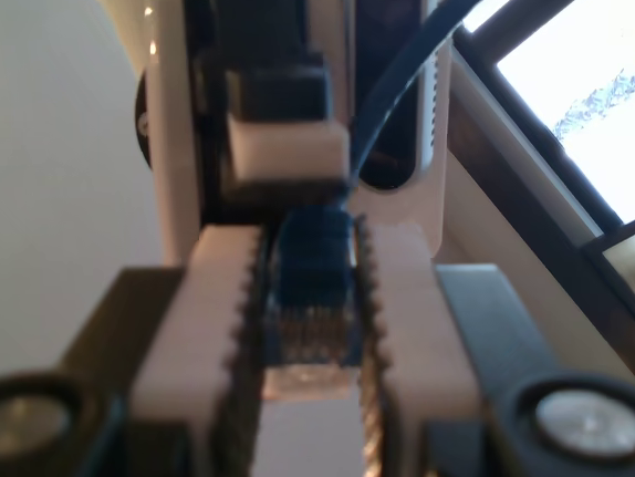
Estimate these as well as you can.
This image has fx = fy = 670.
For this image, is pixel [554, 242] less than 15ft away from the camera? Write 1 for yes and 0 for no.
1
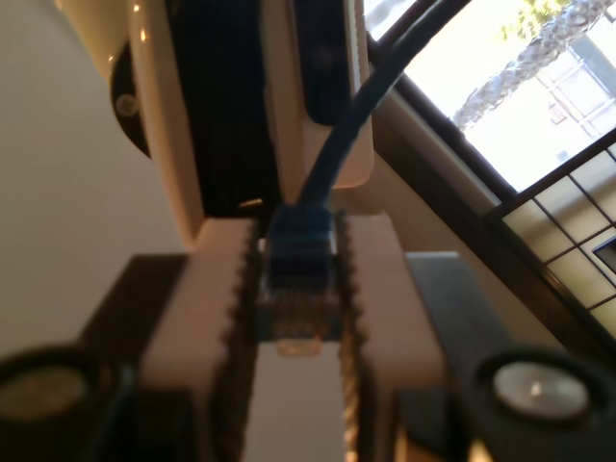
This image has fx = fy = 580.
For this image, is pixel [445, 200] less than 5ft away from the camera? Write 1 for yes and 0 for no.
0
